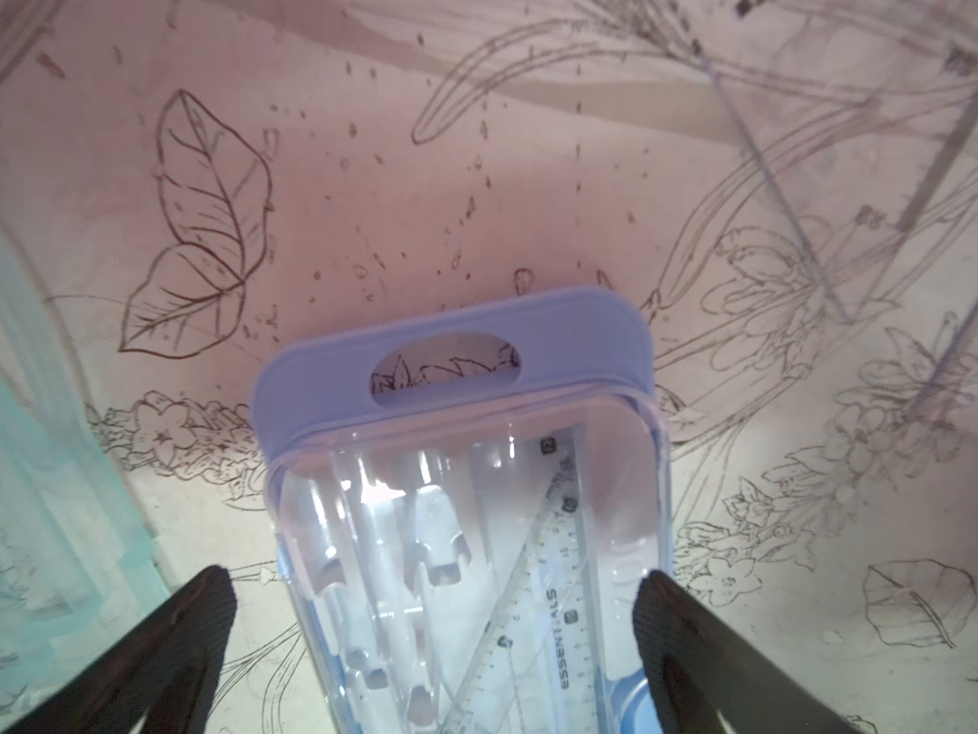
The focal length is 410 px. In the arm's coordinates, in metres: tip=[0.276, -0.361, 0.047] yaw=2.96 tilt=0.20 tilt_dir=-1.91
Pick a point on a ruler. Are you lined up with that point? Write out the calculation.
Ruler: at (530, 686)
Spot straight below the gripper: (435, 551)
Gap right in the image ~ 0.028 m
Gap up in the image ~ -0.048 m
Image right, in the arm's axes = (cos(yaw), sin(yaw)) = (cos(2.96), sin(2.96)) = (-0.984, 0.181)
Image up, in the arm's axes = (-sin(yaw), cos(yaw)) = (-0.181, -0.984)
Move = gap right * image right + gap up * image up = 0.028 * (-0.984, 0.181) + (-0.048) * (-0.181, -0.984) = (-0.019, 0.052) m
New position = tip + move = (0.276, -0.361) + (-0.019, 0.052) = (0.257, -0.309) m
Length of the move = sqrt((-0.019)**2 + 0.052**2) = 0.055 m
Lined up (within 0.02 m)? 0.055 >= 0.02, so no
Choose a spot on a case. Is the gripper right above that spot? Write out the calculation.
Case: at (420, 607)
Spot straight below the gripper: (435, 551)
Gap right in the image ~ -0.004 m
Gap up in the image ~ -0.017 m
Image right, in the arm's axes = (cos(yaw), sin(yaw)) = (cos(2.96), sin(2.96)) = (-0.984, 0.181)
Image up, in the arm's axes = (-sin(yaw), cos(yaw)) = (-0.181, -0.984)
Move = gap right * image right + gap up * image up = -0.004 * (-0.984, 0.181) + (-0.017) * (-0.181, -0.984) = (0.007, 0.016) m
New position = tip + move = (0.276, -0.361) + (0.007, 0.016) = (0.283, -0.345) m
Length of the move = sqrt(0.007**2 + 0.016**2) = 0.017 m
Lined up (within 0.02 m)? 0.017 < 0.02, so yes
